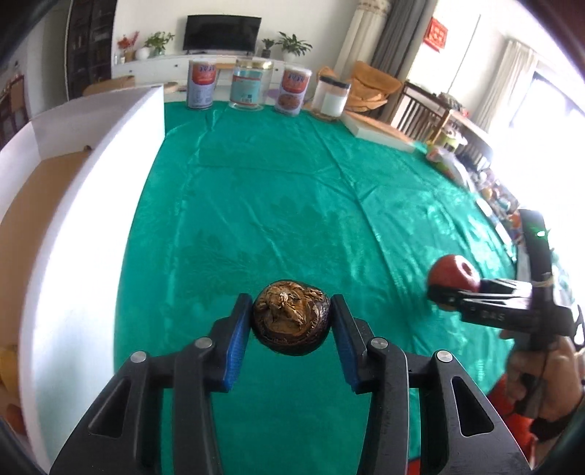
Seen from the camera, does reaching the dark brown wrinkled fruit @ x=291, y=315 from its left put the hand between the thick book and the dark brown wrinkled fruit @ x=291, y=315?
no

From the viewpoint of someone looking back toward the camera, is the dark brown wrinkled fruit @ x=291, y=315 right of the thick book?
yes

